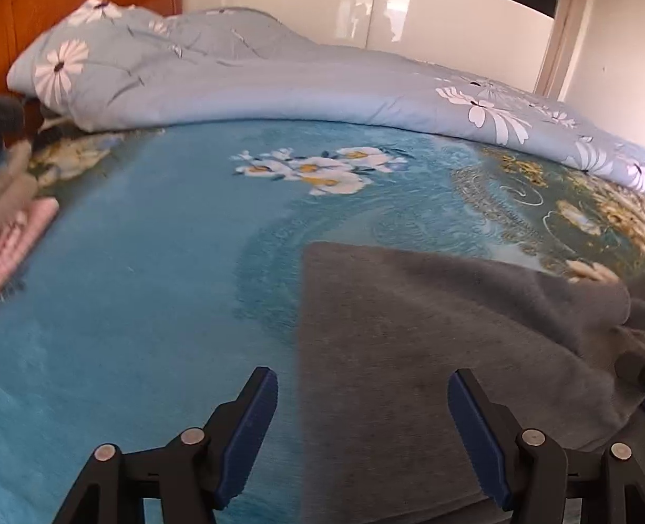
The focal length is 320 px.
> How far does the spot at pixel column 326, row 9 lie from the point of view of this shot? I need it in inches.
52.0
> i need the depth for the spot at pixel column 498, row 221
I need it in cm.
32.9
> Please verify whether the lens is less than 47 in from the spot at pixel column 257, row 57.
yes
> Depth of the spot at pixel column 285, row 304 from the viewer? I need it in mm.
232
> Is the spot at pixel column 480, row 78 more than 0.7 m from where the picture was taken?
yes
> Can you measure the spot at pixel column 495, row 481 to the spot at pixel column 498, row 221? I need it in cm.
33.1
